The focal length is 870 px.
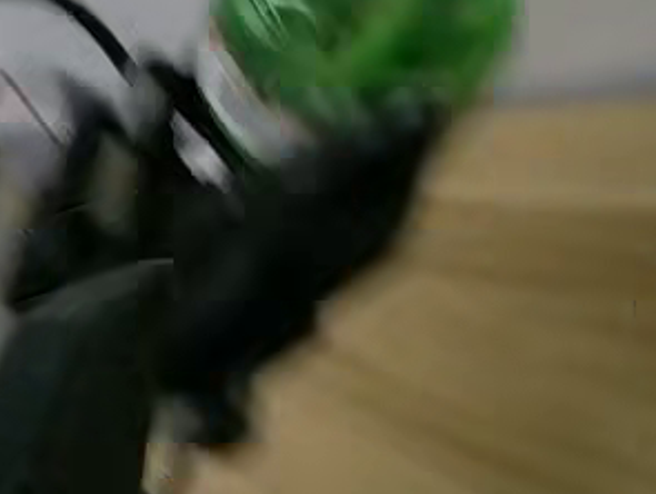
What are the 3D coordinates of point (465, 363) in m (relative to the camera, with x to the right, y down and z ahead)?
(0.066, 0.056, 0.416)

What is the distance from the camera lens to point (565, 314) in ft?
1.24

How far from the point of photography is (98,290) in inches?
3.82

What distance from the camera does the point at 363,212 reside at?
0.417 ft

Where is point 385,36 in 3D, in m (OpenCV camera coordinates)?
(0.008, -0.028, 0.116)

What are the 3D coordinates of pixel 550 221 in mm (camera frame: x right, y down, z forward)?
(106, -12, 411)

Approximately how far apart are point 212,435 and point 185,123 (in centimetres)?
7.0

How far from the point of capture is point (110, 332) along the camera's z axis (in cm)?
8.7

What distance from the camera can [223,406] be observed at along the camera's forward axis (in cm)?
16.5

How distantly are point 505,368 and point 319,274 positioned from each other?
10.76 inches

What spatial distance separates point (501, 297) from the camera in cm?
41.6

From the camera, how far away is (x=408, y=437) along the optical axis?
16.85 inches

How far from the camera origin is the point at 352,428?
0.47 m

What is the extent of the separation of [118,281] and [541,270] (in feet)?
1.06

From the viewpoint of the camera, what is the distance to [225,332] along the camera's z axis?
145mm
